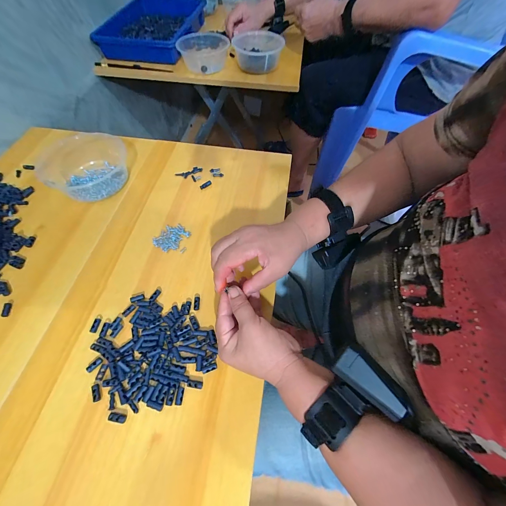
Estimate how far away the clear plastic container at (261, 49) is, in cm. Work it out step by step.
Edges: (231, 43), (285, 43)
Physical size: about 14.7 cm
Size in the image = 285 - 231 = 54 px
Focal length: about 240 px
Distance = focal length * physical size / size in the image = 240 * 14.7 / 54 = 65.3 cm
